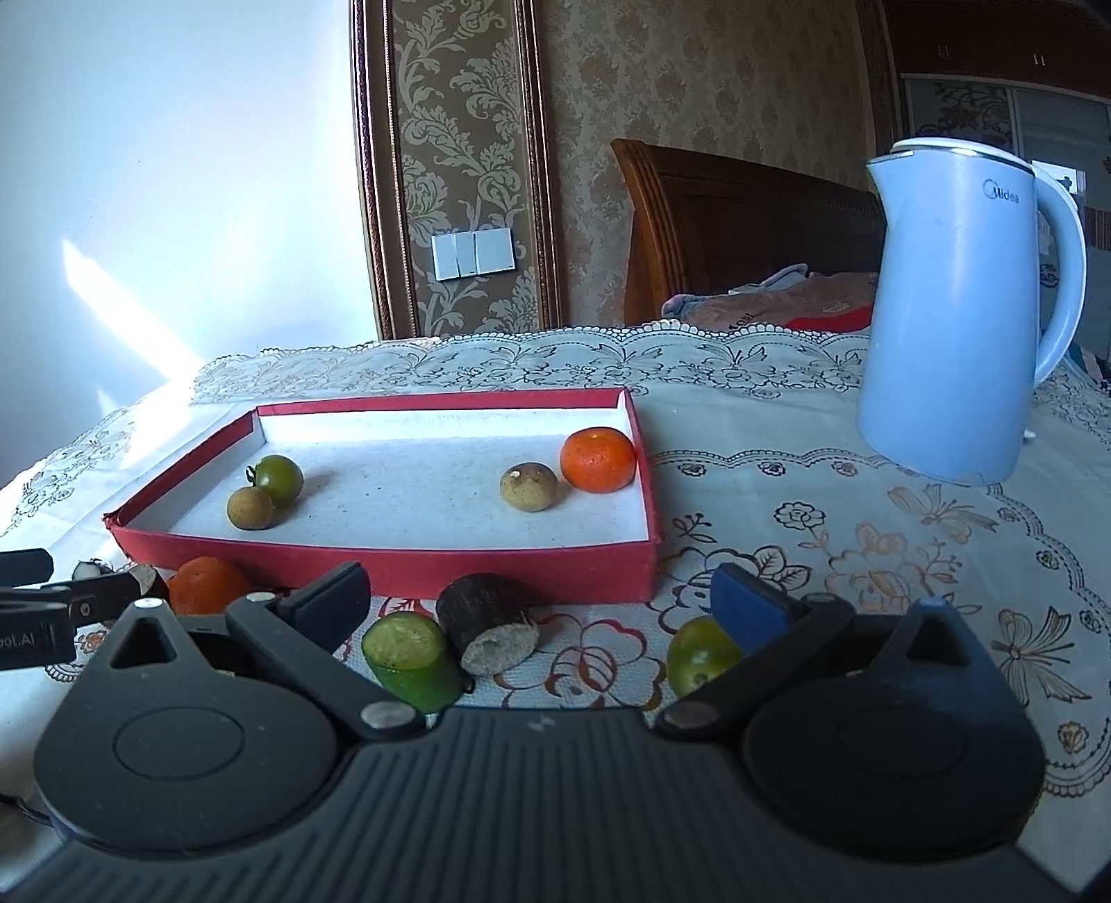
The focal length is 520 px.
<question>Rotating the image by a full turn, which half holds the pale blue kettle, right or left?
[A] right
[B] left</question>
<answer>[A] right</answer>
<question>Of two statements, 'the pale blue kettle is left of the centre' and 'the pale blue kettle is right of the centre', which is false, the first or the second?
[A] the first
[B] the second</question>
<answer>[A] the first</answer>
